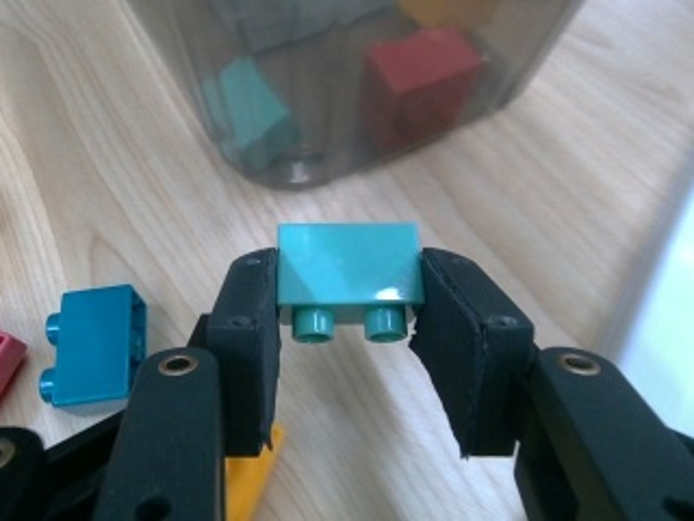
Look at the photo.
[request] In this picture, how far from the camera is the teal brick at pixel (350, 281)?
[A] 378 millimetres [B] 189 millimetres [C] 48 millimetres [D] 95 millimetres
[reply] [D] 95 millimetres
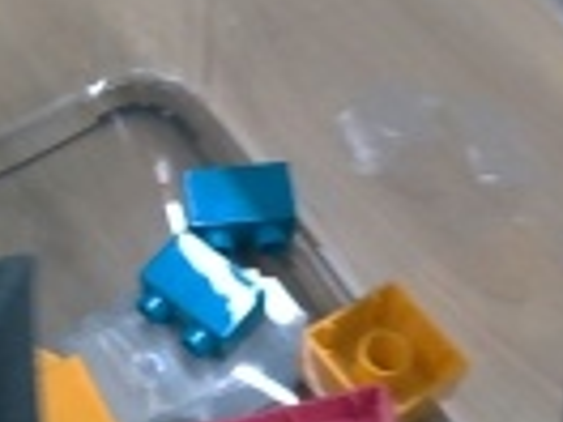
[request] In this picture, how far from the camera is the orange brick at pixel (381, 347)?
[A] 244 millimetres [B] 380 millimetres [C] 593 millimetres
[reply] [A] 244 millimetres
